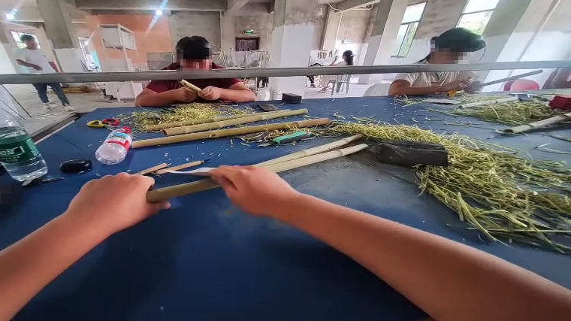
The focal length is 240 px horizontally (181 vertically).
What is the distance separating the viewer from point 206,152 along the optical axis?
0.595 meters

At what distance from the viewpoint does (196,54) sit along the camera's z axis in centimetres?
107.9

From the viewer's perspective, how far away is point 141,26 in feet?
19.298

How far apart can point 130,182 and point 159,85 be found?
1.158m

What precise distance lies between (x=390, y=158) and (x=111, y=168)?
0.651 m

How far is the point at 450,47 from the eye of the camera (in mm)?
1618

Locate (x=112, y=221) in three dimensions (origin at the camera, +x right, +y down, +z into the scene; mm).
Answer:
(-204, 99, 251)

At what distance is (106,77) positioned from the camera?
82.6 cm

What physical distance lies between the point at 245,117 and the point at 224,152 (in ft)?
1.004

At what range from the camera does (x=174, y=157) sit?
54.8cm

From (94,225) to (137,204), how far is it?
0.190ft

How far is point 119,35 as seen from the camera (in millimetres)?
3689

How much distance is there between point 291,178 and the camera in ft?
1.677

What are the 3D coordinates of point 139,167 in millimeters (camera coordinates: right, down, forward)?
(-333, 24, 484)

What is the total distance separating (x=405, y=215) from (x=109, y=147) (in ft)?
2.031

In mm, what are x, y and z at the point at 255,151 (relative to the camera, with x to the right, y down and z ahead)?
(-80, -31, 628)

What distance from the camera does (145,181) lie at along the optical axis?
30.5 cm
